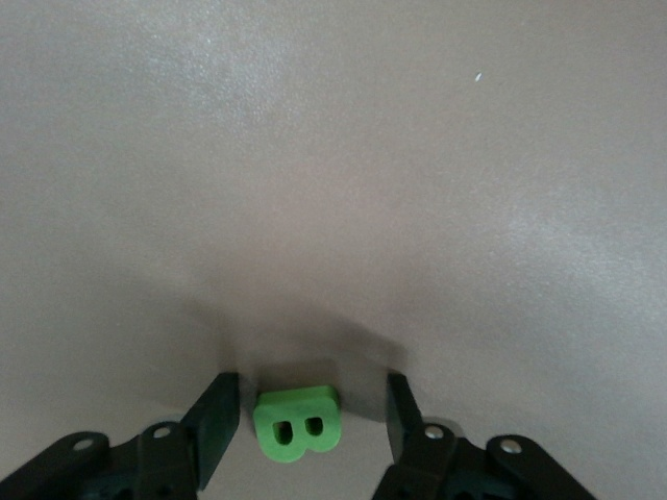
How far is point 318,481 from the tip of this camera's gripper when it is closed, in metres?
0.03

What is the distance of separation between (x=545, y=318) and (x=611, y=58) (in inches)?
3.56

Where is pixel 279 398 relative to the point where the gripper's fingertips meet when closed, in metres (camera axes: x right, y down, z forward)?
(-0.011, -0.009, -0.015)

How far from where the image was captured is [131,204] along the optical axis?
142 mm

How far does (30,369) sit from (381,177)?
0.15m

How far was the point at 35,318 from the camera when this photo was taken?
0.492 feet

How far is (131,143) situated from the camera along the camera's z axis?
0.14 metres

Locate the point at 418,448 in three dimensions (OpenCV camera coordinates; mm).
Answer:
(21, 51, 106)

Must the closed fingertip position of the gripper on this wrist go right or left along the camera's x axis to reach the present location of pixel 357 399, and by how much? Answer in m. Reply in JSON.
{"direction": "right", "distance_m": 0.018}

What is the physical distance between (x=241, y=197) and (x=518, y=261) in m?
0.10

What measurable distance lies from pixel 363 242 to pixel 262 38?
0.08 meters

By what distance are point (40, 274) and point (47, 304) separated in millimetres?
12

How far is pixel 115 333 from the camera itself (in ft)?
0.49

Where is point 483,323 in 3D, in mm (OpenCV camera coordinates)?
(54, 25, 149)

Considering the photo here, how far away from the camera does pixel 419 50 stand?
132 millimetres

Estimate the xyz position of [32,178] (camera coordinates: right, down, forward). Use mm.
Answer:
(-107, -27, 141)

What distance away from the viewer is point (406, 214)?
142 mm

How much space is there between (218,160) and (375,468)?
13.2 cm

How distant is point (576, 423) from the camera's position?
0.16 m

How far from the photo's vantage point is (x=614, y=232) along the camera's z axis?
0.467 ft

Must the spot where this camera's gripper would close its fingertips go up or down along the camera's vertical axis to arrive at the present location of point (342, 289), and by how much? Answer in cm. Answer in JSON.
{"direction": "up", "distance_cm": 5.0}

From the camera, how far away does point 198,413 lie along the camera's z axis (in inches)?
4.94
